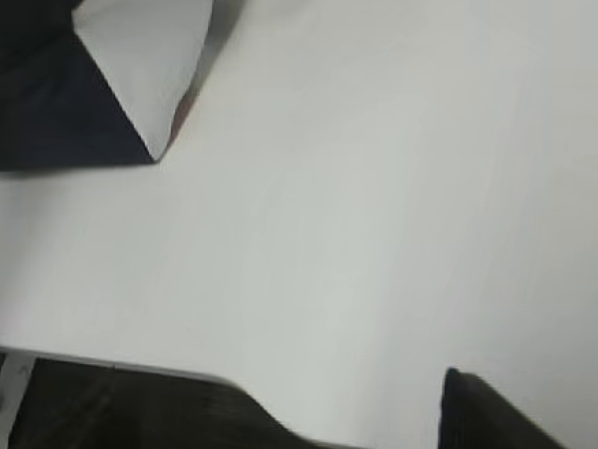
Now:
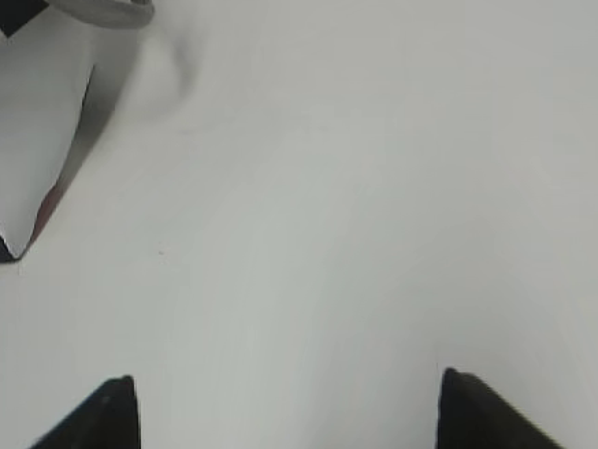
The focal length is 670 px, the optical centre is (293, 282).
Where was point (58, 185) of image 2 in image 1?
[192, 87]
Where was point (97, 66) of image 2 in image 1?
out of view
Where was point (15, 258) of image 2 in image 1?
[155, 160]
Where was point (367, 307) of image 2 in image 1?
[510, 207]
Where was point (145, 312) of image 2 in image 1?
[278, 213]
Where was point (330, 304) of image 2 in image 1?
[469, 205]
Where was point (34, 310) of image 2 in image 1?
[173, 210]
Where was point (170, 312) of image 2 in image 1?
[302, 213]
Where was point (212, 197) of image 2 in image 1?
[345, 95]
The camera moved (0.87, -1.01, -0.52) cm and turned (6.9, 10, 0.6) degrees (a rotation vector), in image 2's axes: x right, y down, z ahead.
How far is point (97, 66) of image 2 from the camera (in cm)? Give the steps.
Same point in image 1: out of view, so can't triangulate
Depth ≈ 50.2 cm
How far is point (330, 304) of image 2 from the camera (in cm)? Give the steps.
Same point in image 1: (469, 205)
Lens distortion: small
Without the rotation = (469, 205) rotated by (-6.9, -10, -0.6) degrees = (347, 286)
Shift in y = 286 - 304 = -18 px
Pixels from centre = 286 - 282 = 4 px
Depth = (focal length × move down - pixels from centre × move ahead) / shift = (670 × (-1.01) - 4 × (-0.52)) / (-18) = (-676.7 - (-2.08)) / (-18) = -674.62 / (-18) = 37.5 cm
